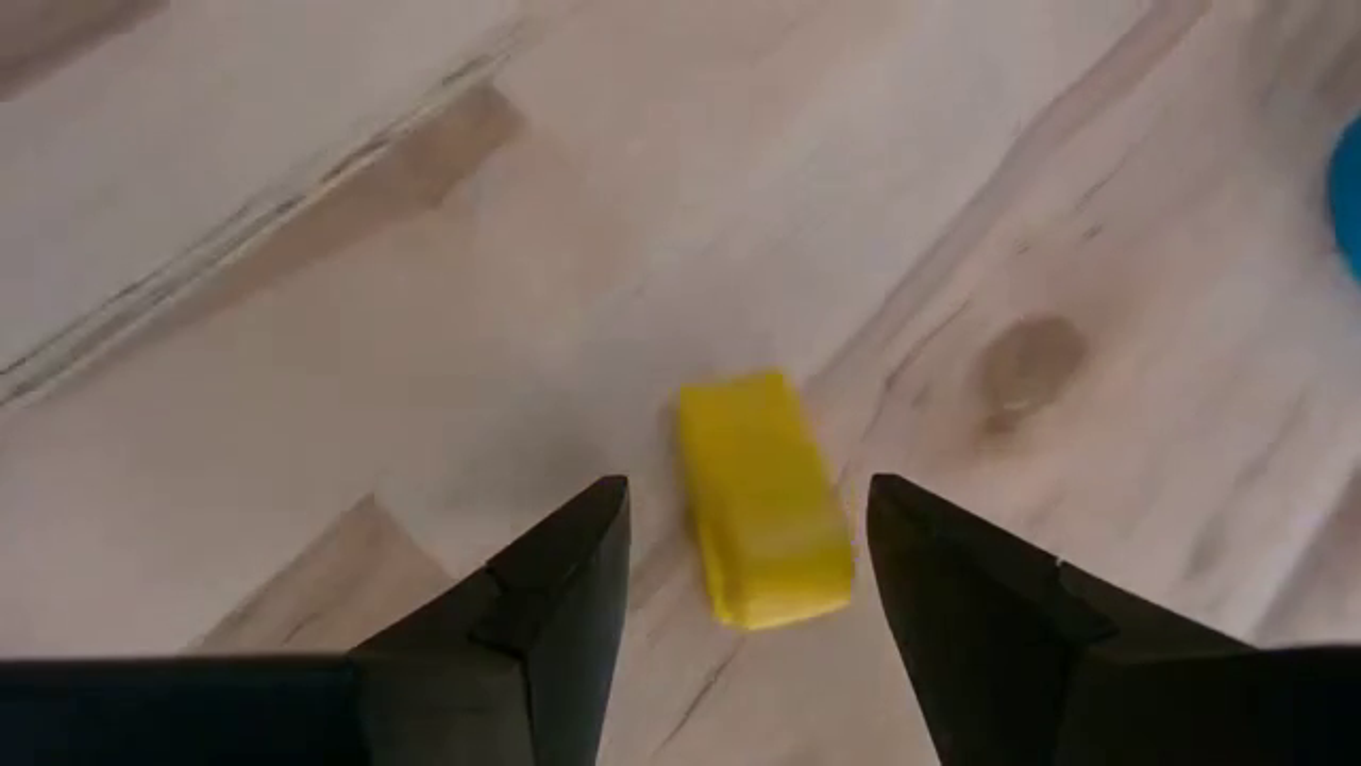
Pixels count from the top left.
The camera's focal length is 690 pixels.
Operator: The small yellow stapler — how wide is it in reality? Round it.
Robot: The small yellow stapler: about 1 inch.
